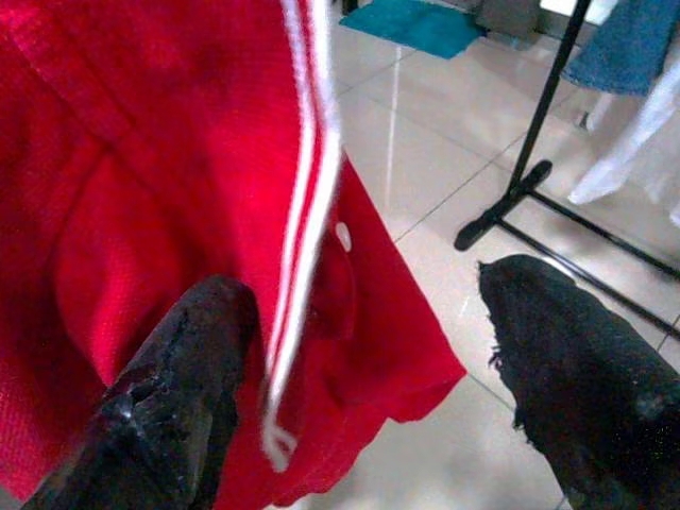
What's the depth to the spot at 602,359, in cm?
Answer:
I'd say 6.3 cm.
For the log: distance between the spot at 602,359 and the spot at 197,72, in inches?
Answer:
I get 3.6 in.
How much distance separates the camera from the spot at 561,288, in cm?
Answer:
The camera is 7.8 cm from the spot at 561,288.
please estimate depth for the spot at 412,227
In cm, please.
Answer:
It's about 96.9 cm away.
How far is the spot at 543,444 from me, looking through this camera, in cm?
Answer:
It's roughly 7.3 cm from the lens.
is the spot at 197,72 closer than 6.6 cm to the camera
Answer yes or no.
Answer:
no
